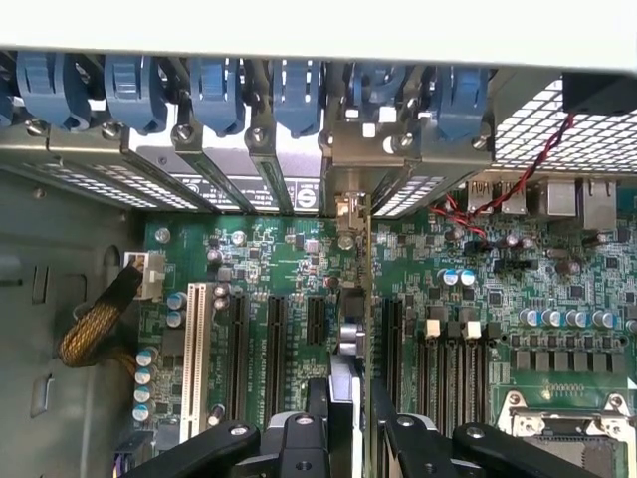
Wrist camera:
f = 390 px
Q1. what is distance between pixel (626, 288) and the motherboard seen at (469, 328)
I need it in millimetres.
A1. 100

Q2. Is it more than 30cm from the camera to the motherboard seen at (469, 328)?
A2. nope

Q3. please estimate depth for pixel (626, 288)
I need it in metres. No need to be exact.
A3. 0.22

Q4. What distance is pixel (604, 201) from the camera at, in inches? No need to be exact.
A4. 7

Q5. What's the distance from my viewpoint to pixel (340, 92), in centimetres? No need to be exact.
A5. 10

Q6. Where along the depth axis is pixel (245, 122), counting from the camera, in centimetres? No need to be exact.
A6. 10

